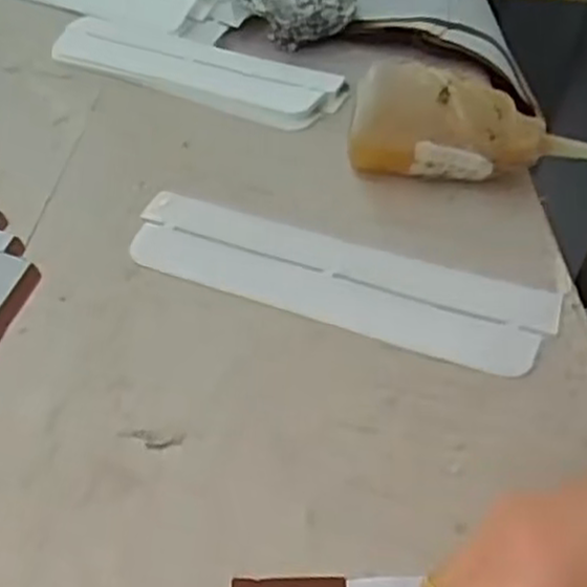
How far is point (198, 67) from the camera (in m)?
0.595
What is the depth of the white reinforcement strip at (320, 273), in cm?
43.3
